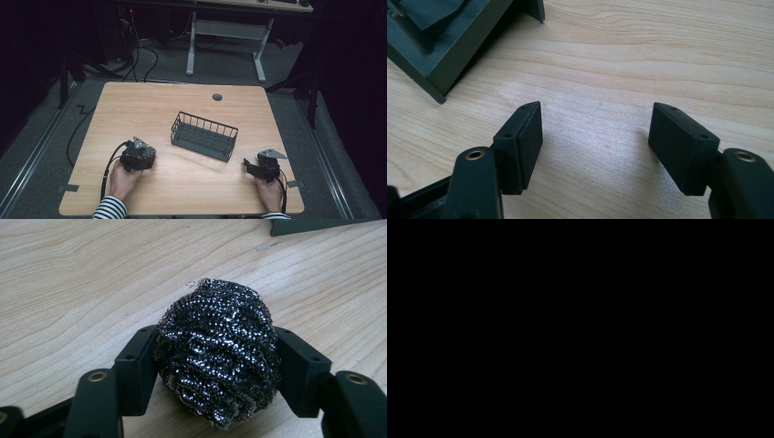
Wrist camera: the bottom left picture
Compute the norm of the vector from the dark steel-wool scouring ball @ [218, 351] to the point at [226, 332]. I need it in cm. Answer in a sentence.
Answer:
From the dark steel-wool scouring ball @ [218, 351] to the point at [226, 332] it is 0.7 centimetres.
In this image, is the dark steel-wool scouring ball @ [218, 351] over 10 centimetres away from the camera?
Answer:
No.
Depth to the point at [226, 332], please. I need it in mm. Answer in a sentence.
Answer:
The z-distance from the camera to the point at [226, 332] is 70 millimetres.
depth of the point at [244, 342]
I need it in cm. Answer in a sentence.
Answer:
The point at [244, 342] sits 7.0 centimetres from the camera.
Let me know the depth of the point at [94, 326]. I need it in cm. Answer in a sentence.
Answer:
Measured from the camera, the point at [94, 326] is 12.8 centimetres away.
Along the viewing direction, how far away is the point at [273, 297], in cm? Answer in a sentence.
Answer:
Relative to the camera, the point at [273, 297] sits at a depth of 13.2 centimetres.
